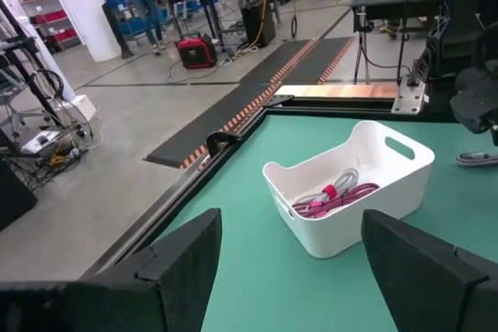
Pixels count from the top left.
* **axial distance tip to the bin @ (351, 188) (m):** 0.320
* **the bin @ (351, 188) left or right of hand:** right
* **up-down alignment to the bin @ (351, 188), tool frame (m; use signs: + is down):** 0.127
